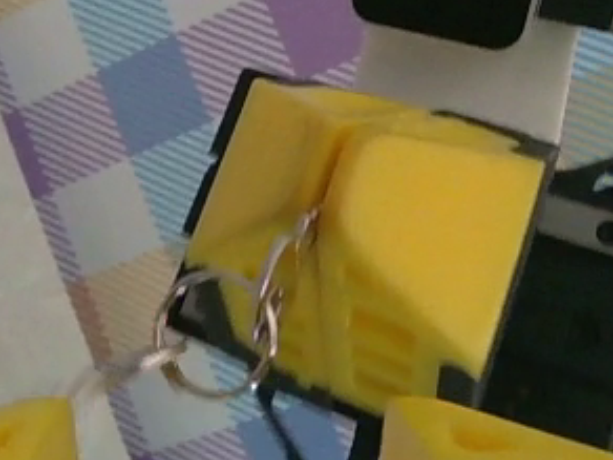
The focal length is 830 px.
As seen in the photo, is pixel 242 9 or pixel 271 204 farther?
pixel 242 9

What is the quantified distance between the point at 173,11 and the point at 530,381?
623mm

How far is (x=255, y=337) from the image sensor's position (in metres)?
0.14

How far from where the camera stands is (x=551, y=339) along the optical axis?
0.18m

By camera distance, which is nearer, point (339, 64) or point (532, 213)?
point (532, 213)

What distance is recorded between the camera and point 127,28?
74.4cm

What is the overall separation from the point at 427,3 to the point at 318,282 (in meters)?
0.10

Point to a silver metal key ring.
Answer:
(221, 311)

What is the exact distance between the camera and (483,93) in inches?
7.59

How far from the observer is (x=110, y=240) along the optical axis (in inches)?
30.46

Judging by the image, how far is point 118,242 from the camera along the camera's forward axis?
2.535 ft

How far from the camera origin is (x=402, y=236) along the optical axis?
113mm

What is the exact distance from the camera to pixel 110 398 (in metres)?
0.79

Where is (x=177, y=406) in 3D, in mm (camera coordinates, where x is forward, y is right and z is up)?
(778, -121, -162)

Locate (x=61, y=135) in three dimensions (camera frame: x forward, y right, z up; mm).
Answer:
(770, -235, 90)

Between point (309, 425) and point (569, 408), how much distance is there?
23.47 inches

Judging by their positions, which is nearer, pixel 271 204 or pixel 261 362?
pixel 271 204

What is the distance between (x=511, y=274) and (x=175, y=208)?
0.65 metres
